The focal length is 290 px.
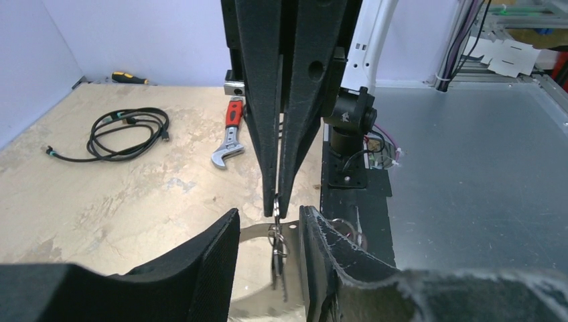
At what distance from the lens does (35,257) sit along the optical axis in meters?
0.446

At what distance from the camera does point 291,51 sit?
14.1cm

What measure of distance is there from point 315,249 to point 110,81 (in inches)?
38.94

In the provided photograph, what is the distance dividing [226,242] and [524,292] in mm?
92

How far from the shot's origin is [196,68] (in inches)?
32.13

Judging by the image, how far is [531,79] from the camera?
30.04 inches

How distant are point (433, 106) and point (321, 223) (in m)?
0.678

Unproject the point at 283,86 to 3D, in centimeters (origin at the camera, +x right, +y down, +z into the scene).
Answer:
(-0.3, -4.0, 14.9)

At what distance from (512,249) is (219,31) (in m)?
0.755

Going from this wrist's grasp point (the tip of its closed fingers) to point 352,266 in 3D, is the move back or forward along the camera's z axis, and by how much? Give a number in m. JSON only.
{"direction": "back", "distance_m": 0.070}

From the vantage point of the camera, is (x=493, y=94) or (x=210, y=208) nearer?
(x=210, y=208)

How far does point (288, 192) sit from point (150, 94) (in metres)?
0.753

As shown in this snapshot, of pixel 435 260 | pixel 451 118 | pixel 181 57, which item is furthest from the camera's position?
pixel 181 57

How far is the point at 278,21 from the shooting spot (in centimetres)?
13.0

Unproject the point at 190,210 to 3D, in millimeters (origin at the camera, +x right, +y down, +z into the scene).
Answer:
(-171, 83, 501)

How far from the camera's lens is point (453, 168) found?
1.785ft

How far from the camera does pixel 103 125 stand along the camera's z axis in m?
0.676

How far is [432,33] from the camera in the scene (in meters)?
0.675

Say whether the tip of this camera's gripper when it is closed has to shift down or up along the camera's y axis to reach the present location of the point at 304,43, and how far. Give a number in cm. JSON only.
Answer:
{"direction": "up", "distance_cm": 8.0}

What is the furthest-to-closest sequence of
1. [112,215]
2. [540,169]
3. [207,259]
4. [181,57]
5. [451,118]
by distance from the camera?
1. [181,57]
2. [451,118]
3. [540,169]
4. [112,215]
5. [207,259]

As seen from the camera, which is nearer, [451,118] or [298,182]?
[298,182]

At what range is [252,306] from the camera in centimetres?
38.7

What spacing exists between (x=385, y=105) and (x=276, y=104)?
0.608 m

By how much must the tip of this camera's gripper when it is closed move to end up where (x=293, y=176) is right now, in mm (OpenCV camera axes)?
(11, -17, 6)

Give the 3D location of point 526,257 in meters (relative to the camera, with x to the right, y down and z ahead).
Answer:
(0.349, 0.137, 0.417)

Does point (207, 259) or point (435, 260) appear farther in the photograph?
point (435, 260)

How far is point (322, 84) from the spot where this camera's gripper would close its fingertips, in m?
0.074
